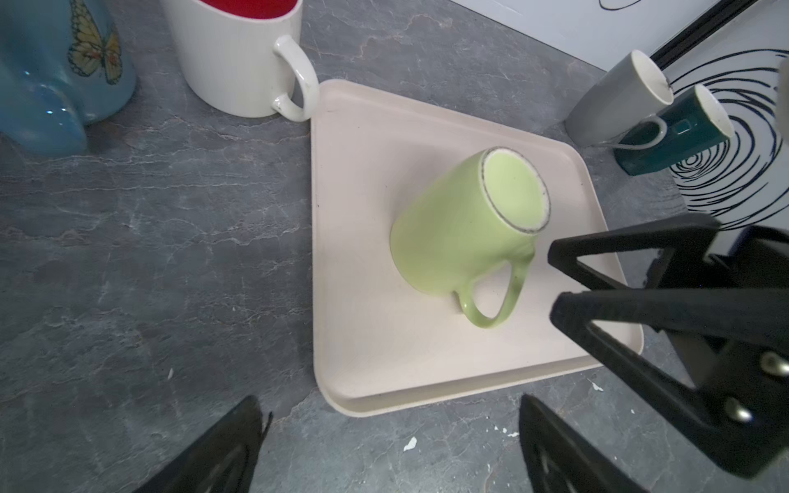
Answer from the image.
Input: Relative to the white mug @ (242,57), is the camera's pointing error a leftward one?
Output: no
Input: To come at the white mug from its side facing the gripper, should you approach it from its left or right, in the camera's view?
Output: right
